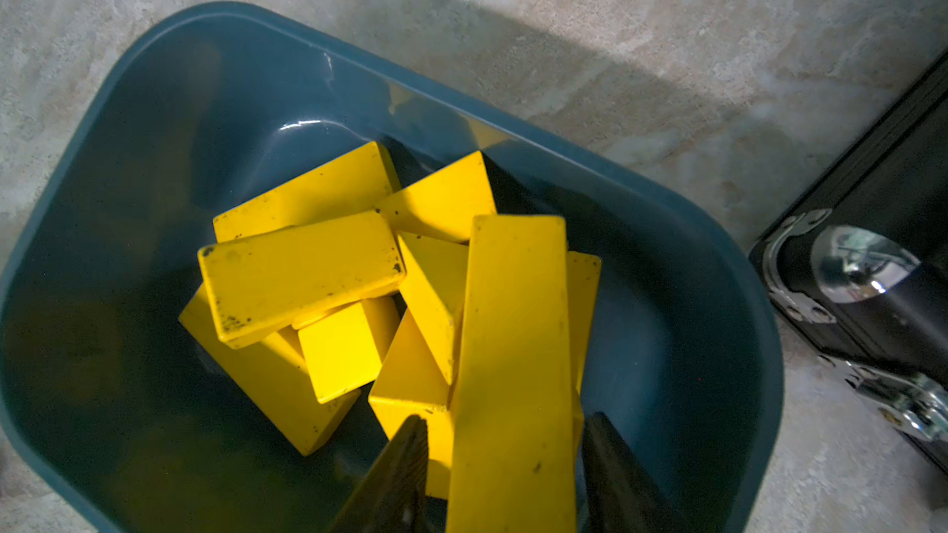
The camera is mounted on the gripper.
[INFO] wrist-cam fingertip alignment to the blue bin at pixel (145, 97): left 0.138 m and up 0.069 m
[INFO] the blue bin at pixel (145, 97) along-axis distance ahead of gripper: 0.083 m
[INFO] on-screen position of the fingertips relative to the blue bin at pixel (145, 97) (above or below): below
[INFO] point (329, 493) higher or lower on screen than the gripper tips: lower
